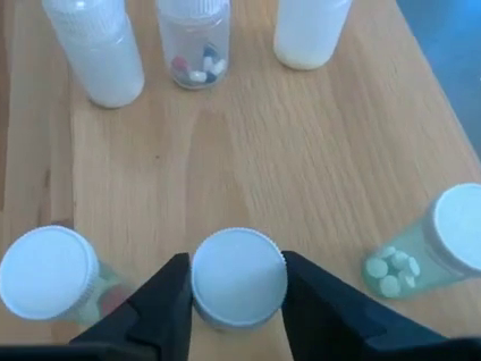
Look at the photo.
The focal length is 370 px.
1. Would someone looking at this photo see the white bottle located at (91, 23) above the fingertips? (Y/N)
Y.
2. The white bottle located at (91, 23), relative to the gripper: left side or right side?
Confirmed: left.
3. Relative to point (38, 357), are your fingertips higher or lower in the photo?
In the photo, the fingertips appear higher than point (38, 357).
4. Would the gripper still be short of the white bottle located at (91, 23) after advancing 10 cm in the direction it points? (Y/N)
N
